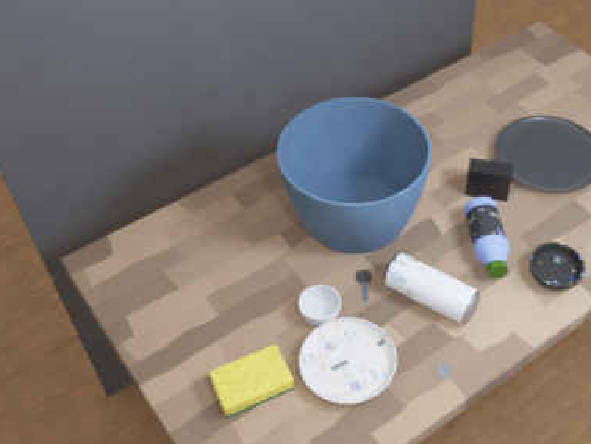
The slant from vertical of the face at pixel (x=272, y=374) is 90 degrees.
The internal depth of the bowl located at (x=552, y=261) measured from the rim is 0.021 m.
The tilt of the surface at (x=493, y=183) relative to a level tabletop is 89 degrees.
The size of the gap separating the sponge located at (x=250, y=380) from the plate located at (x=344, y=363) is 0.014 m.
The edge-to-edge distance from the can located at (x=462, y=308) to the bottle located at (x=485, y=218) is 0.041 m.
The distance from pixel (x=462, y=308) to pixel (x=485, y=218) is 0.166 m.
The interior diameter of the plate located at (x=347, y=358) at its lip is 0.129 m.
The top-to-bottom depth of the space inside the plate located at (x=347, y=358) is 0.013 m.
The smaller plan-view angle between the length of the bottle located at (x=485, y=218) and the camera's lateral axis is 87 degrees.
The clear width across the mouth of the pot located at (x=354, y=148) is 0.218 m.
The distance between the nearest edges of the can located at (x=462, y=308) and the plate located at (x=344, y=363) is 0.065 m.
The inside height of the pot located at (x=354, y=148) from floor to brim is 0.143 m.
